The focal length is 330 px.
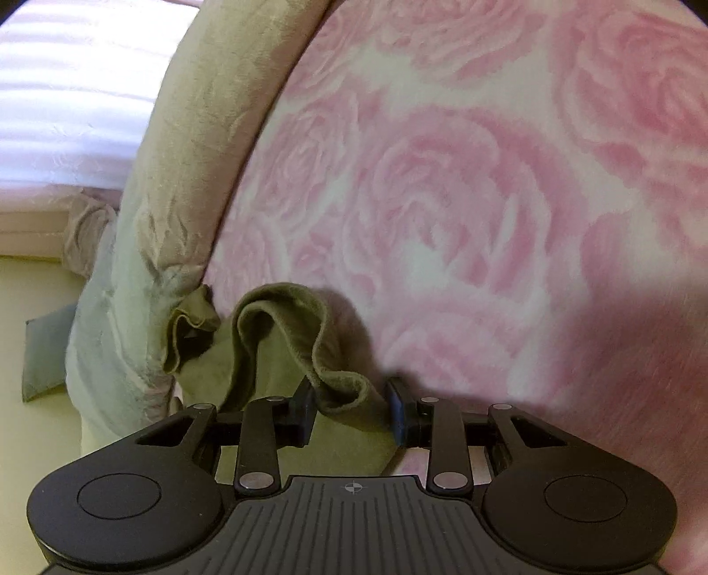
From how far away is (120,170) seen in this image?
1.136 metres

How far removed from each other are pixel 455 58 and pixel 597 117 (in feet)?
0.244

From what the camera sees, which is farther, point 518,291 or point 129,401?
point 129,401

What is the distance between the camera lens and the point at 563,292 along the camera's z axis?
0.290 ft

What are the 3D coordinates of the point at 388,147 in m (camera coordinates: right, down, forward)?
(0.017, -0.078, 0.147)

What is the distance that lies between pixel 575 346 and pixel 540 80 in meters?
0.097

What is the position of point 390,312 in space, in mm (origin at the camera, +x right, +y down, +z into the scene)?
(16, 2, 144)

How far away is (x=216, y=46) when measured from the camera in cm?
21.3

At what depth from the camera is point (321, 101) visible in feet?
0.628

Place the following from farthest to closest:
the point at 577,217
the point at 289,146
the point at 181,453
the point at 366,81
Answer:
the point at 289,146 > the point at 366,81 > the point at 577,217 > the point at 181,453

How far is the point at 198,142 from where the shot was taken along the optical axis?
265 millimetres

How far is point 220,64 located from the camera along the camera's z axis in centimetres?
22.2

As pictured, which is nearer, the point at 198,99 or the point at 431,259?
the point at 431,259

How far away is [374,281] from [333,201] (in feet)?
0.186

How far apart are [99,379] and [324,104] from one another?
696mm

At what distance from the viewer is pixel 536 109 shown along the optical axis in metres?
0.091

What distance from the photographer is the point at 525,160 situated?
0.317 feet

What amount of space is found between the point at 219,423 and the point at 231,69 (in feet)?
0.963

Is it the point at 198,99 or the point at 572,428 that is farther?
the point at 198,99

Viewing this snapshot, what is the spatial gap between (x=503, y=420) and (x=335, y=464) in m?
0.095

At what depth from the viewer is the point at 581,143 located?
8.0 cm

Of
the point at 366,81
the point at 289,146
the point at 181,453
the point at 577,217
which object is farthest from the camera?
the point at 289,146

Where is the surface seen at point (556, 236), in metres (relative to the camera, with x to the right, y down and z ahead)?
(0.065, -0.023, 0.090)
